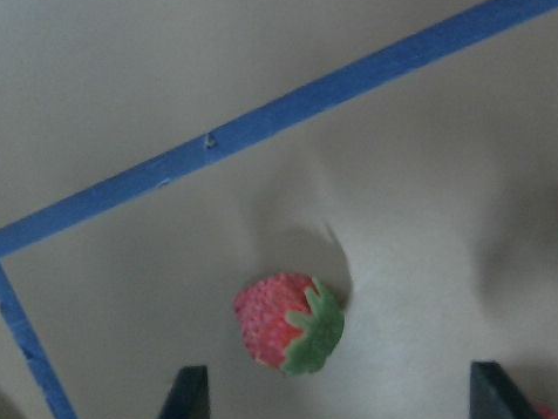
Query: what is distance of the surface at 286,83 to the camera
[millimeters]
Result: I'd estimate 172 millimeters.
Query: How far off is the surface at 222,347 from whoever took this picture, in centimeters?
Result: About 19.8 centimeters from the camera.
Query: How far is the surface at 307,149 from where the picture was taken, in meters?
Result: Somewhere near 0.176 meters.
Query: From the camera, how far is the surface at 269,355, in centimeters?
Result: Somewhere near 17.8 centimeters.
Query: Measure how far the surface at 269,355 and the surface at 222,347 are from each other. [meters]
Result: Somewhere around 0.027 meters.
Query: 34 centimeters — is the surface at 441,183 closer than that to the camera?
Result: Yes
